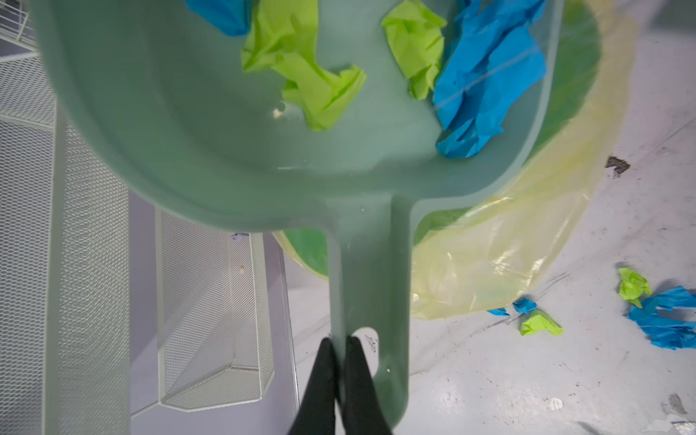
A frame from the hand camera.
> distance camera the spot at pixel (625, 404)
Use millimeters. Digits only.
272
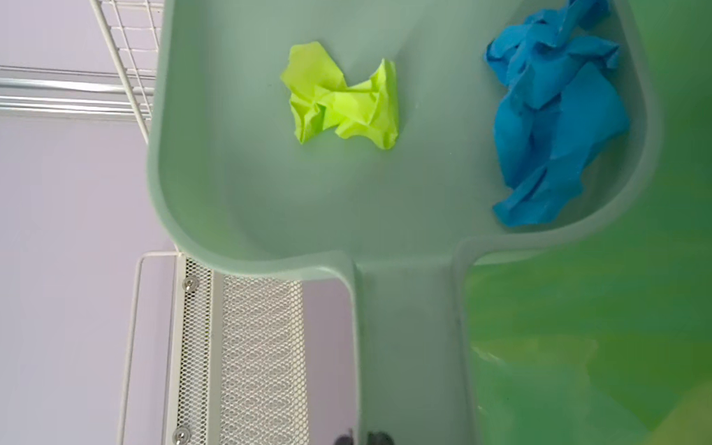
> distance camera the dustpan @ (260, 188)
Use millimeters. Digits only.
165
